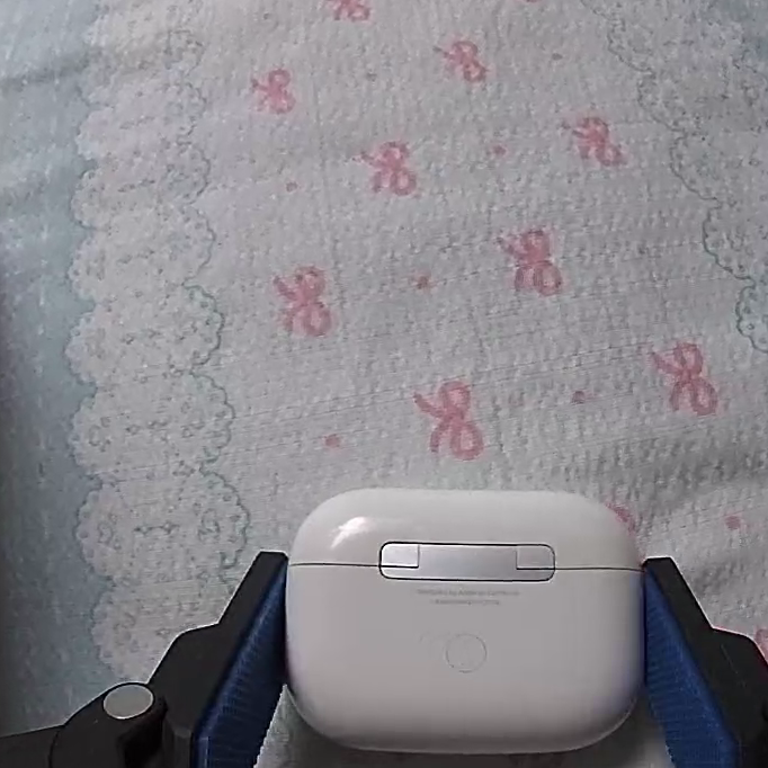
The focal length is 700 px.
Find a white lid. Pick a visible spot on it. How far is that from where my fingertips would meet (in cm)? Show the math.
Where the fingertips would meet: pixel (465, 575), depth ≈ 13.1 cm
White lid: pixel (345, 530), depth ≈ 10.2 cm
Ahead = object depth - fingertip depth = 10.2 - 13.1 = -2.9 cm
Right of the fingertips ≈ -1.8 cm
Down from the fingertips ≈ -1.4 cm
Distance = sqrt(ahead^2 + right^2 + down^2) = sqrt((-2.9)^2 + (-1.8)^2 + (-1.4)^2) = 3.7 cm
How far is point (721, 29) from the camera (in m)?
0.17
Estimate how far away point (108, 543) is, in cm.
12.3
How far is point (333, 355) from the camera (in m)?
0.14
